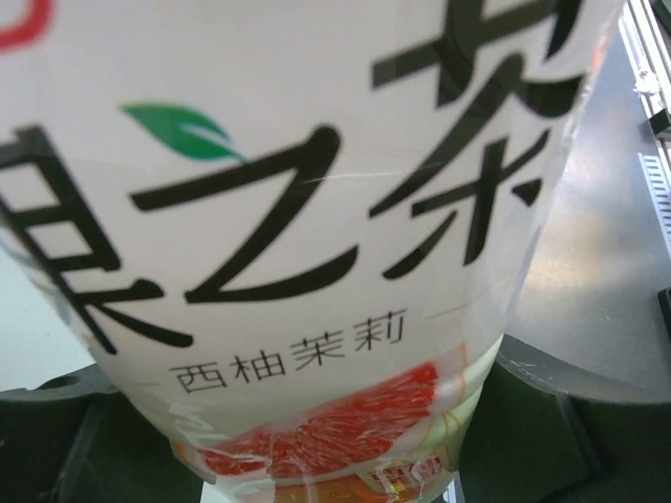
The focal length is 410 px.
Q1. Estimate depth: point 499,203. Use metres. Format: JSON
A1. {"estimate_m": 0.05}

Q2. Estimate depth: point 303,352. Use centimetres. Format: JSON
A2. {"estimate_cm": 6}

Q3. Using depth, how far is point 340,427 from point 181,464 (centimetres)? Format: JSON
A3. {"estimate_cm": 5}

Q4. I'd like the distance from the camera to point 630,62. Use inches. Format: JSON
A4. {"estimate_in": 25}

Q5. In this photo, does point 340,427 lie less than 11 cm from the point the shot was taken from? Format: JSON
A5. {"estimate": true}

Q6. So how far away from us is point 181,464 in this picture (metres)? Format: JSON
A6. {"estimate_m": 0.10}

